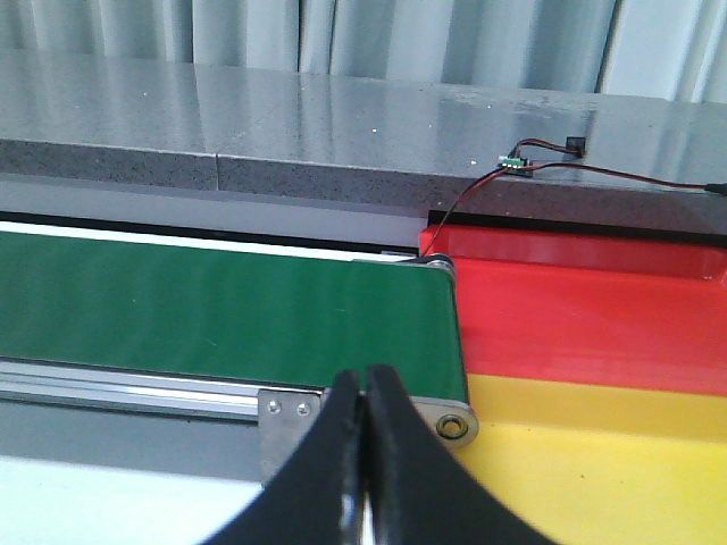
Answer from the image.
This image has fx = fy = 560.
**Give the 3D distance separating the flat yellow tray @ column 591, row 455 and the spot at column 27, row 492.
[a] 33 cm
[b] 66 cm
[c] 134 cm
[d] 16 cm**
a

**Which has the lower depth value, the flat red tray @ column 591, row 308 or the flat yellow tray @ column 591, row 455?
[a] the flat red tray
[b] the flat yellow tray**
b

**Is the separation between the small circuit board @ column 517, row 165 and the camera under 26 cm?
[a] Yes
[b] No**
b

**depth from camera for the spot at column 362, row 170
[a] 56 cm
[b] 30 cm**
a

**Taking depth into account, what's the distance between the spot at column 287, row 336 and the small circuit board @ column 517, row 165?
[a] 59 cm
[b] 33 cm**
b

